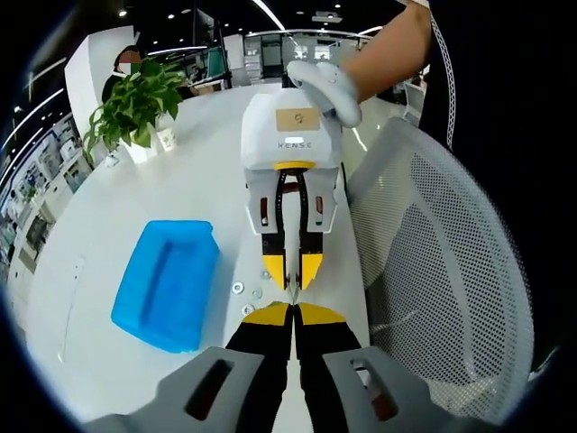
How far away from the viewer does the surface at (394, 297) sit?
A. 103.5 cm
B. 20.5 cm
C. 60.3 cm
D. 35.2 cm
B

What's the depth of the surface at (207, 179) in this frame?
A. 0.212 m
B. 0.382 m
B

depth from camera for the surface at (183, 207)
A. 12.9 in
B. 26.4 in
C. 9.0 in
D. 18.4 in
A

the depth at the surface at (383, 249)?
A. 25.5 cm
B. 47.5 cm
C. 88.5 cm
A

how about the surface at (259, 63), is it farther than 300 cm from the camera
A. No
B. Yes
B

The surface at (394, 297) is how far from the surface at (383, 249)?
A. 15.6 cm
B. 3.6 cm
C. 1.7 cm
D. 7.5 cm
D

